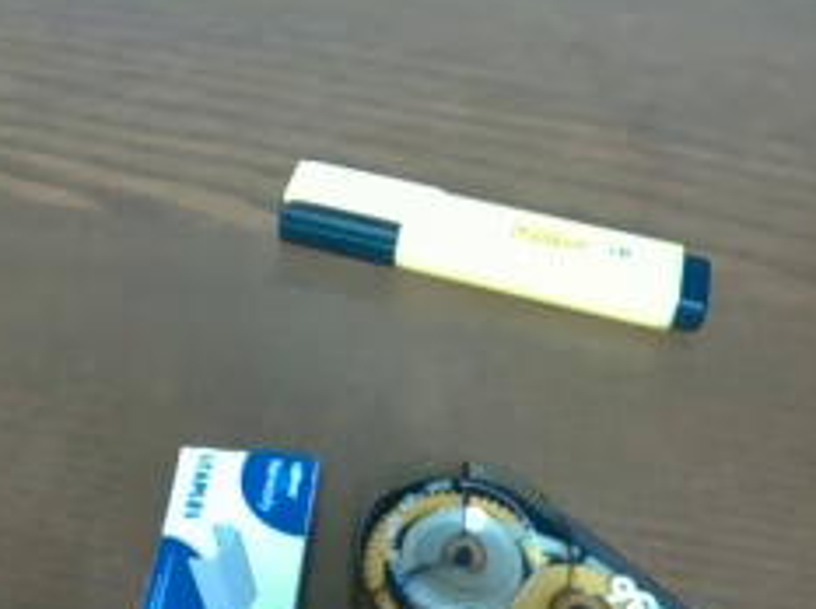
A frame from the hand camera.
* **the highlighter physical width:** 23 mm.
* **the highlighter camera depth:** 308 mm.
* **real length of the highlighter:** 117 mm.
